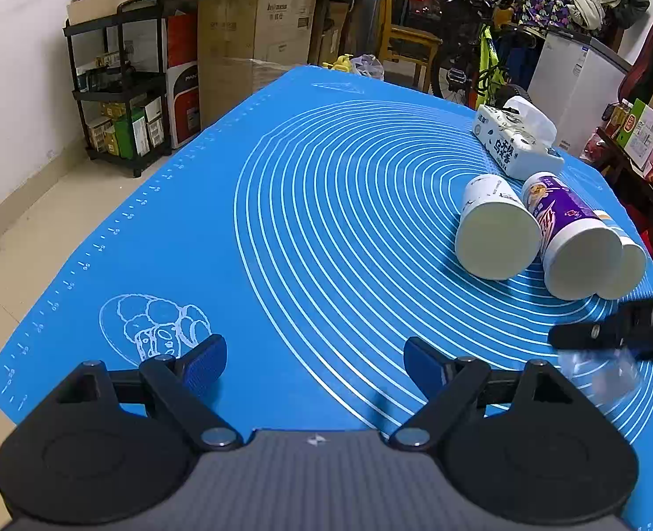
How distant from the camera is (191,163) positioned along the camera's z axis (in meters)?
0.289

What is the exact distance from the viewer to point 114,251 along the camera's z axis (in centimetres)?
20.6

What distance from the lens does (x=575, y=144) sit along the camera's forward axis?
1.140 meters

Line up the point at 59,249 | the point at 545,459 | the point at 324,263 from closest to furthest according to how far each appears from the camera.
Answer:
the point at 545,459 → the point at 324,263 → the point at 59,249

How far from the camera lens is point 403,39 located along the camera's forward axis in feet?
5.396

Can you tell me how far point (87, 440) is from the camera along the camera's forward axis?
47 millimetres

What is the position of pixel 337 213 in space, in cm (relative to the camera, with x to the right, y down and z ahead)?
(0.9, -4.2, 26.8)

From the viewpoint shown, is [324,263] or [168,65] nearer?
[324,263]

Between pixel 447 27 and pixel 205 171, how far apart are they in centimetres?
165.8

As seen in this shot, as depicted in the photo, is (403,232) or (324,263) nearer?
(324,263)

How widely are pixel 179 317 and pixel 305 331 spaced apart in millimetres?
76

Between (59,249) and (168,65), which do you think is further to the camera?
(168,65)

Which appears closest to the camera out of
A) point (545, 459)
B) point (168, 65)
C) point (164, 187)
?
point (545, 459)

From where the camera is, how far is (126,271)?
19.7 cm

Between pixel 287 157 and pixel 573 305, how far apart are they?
31.3cm

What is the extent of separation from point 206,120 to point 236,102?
0.179 m

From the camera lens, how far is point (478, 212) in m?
0.213

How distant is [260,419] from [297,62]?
125.6 cm

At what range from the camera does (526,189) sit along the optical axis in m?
0.296

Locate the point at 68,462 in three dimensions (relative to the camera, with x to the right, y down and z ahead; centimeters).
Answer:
(-4.8, 3.8, 3.9)

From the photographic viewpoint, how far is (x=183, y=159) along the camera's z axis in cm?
29.2

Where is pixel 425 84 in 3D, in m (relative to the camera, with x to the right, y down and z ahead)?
(0.647, -1.163, 1.829)

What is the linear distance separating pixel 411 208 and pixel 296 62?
1073 mm
